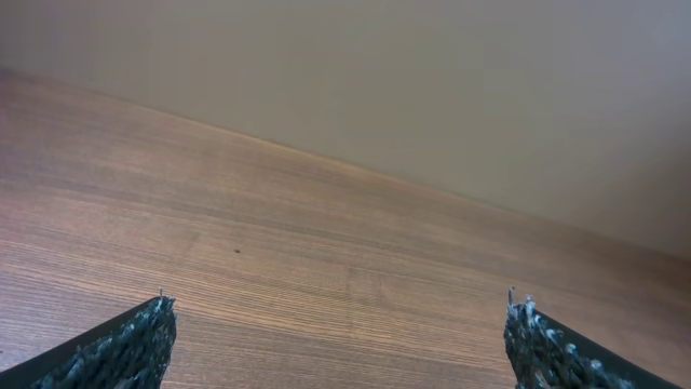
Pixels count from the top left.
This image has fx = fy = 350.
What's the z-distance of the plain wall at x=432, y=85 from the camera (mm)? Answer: 581 millimeters
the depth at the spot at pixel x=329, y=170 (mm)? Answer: 591 millimeters
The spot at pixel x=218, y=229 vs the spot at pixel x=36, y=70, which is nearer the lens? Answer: the spot at pixel x=218, y=229
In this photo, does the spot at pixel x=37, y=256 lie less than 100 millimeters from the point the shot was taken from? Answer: no
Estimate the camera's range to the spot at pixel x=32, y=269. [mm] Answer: 267 millimeters
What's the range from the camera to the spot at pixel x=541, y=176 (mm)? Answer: 678 millimeters
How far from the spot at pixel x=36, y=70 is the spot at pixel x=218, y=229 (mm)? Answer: 442 millimeters
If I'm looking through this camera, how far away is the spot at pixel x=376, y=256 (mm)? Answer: 428 millimeters
